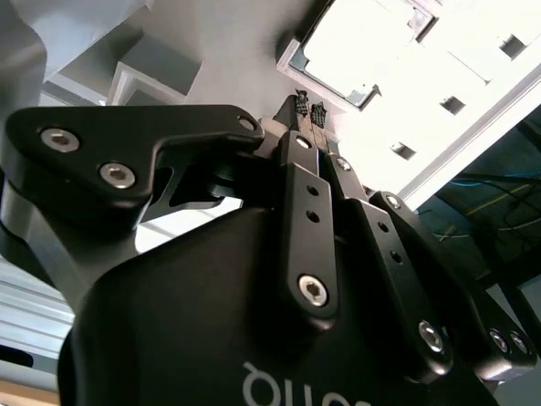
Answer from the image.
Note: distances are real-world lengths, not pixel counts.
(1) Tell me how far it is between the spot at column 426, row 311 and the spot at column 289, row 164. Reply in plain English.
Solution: The 3D distance between the spot at column 426, row 311 and the spot at column 289, row 164 comes to 2.1 in.
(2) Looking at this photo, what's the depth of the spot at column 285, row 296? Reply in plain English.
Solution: Looking through the camera, the spot at column 285, row 296 is about 2.7 in away.
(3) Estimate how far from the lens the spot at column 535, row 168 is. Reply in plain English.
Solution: The camera sees the spot at column 535, row 168 at a depth of 46.1 in.
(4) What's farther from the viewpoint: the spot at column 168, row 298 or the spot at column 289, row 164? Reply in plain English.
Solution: When the spot at column 168, row 298 and the spot at column 289, row 164 are compared by camera distance, the farther is the spot at column 289, row 164.
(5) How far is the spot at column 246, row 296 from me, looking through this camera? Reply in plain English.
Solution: The scene depth at the spot at column 246, row 296 is 2.8 in.
